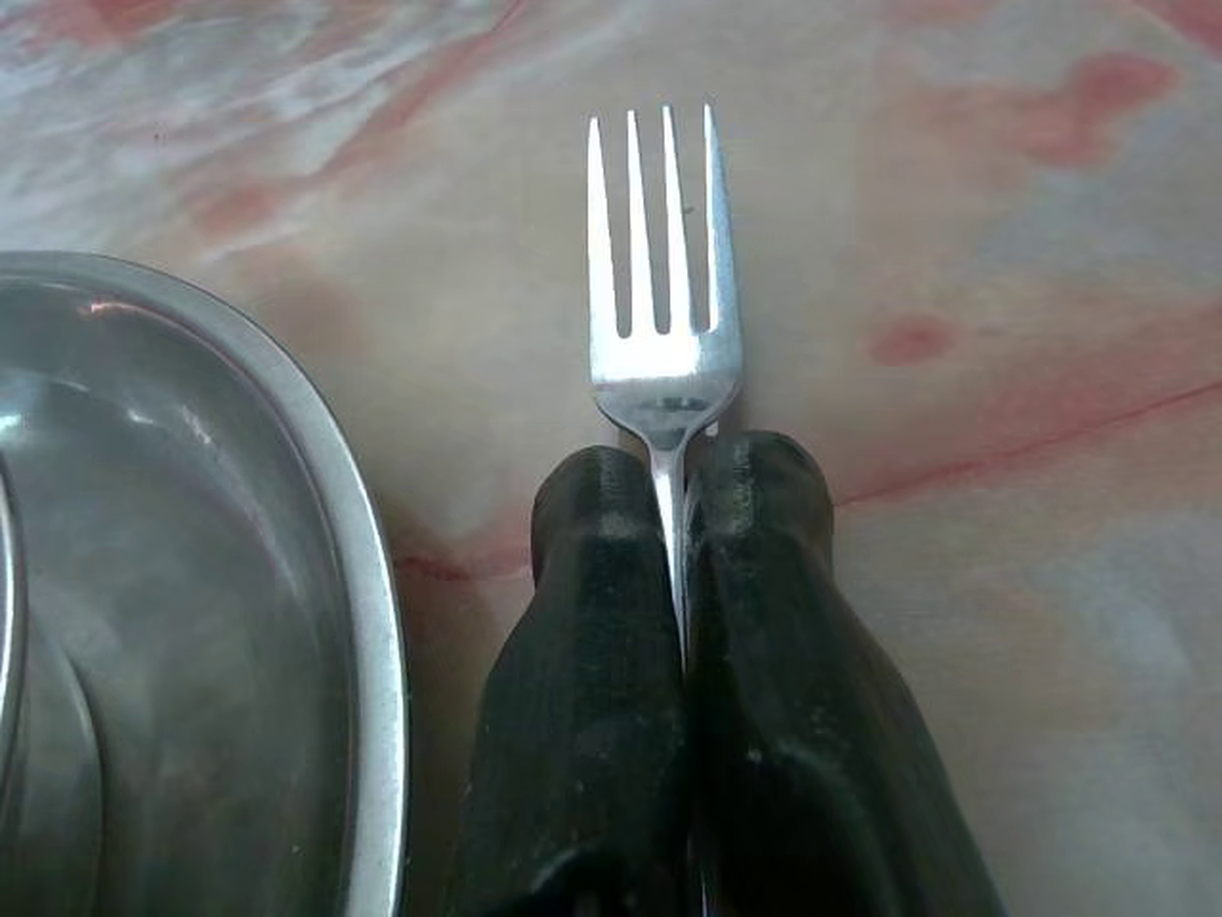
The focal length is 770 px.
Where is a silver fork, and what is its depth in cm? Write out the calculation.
Position in the image: (663, 386)
Edge pixels: (594, 386), (738, 384)
Apparent size = √((738 - 594)² + (386 - 384)²) = 144 px
True size ≈ 2.3 cm
Depth = focal length · true size / apparent size = 770 · 2.3 / 144 = 12.3 cm
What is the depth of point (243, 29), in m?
0.23
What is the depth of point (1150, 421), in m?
0.11
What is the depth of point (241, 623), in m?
0.12
